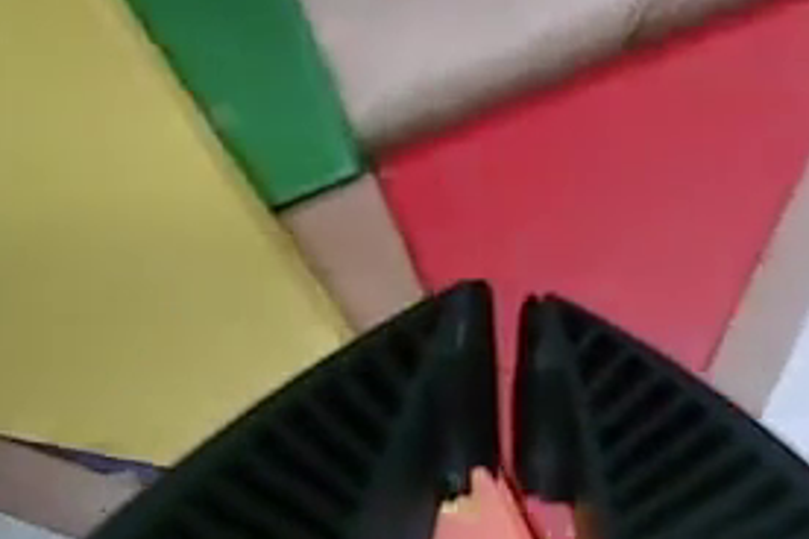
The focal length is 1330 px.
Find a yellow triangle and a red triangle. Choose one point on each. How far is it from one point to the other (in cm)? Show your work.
Yellow triangle: at (112, 300), depth ~ 18.0 cm
Red triangle: at (628, 188), depth ~ 18.3 cm
Offset across the image ~ 7.2 cm
Depth offset = 18.3 - 18.0 = 0.3 cm
Straight-line distance = sqrt(offset across the image**2 + depth offset**2) = sqrt(7.2**2 + 0.3**2) = 7.2 cm
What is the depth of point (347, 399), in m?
0.113
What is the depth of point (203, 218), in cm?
17.9
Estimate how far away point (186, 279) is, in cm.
18.0
